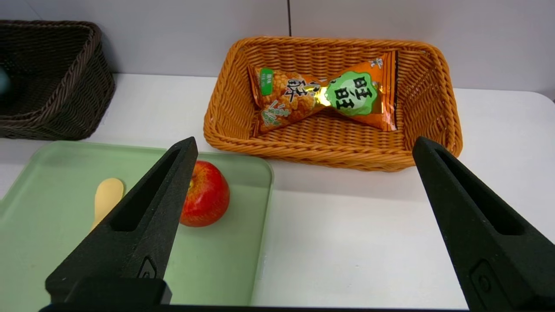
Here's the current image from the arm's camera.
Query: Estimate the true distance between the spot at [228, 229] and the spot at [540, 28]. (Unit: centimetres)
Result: 46.9 centimetres
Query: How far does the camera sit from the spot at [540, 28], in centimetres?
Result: 35.2 centimetres
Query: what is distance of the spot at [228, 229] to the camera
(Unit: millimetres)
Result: 358 millimetres
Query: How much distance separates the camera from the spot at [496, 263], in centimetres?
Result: 6.8 centimetres
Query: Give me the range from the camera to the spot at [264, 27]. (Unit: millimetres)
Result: 403 millimetres
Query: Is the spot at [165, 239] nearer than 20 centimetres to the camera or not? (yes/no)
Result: Yes
